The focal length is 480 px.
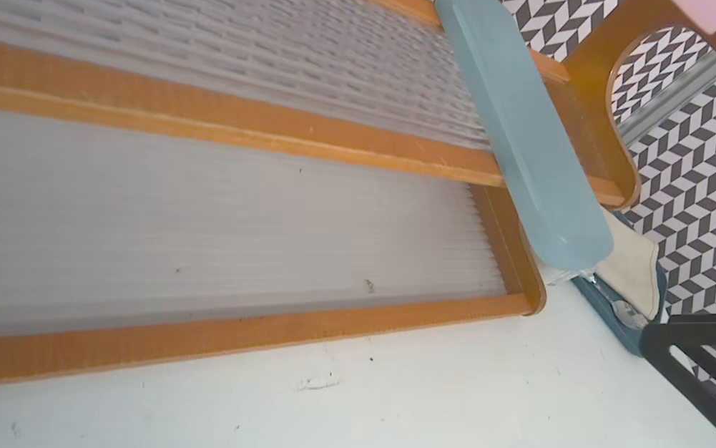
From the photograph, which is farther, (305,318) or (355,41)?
(305,318)

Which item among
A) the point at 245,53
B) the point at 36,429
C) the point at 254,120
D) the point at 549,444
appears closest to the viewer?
the point at 254,120

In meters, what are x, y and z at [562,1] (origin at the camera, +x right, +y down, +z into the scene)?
(0.240, -0.239, 0.537)

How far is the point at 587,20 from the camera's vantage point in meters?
0.571

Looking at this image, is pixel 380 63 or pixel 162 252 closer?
pixel 380 63

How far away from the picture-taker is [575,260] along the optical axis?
0.938 feet

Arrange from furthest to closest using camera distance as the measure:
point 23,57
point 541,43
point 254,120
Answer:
point 541,43 → point 254,120 → point 23,57

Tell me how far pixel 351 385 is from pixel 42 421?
0.181 meters

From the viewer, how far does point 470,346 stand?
17.22 inches

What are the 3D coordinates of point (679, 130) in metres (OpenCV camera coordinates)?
(0.541, -0.148, 0.740)

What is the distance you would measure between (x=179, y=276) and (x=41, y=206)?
8.0cm

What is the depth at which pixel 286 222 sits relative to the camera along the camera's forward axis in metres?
0.386

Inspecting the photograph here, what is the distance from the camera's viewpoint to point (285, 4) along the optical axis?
27.3 centimetres

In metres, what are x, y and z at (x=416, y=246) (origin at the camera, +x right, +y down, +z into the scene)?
(0.060, 0.022, 0.447)

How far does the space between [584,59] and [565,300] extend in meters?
0.266

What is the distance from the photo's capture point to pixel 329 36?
282 mm

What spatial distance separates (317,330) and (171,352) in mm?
92

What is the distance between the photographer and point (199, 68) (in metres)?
0.220

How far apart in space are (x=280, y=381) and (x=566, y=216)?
218 millimetres

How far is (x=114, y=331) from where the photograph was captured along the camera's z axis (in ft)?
0.919

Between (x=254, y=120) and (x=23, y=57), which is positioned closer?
(x=23, y=57)

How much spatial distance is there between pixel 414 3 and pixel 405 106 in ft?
0.310

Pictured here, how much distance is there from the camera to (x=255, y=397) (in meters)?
0.322
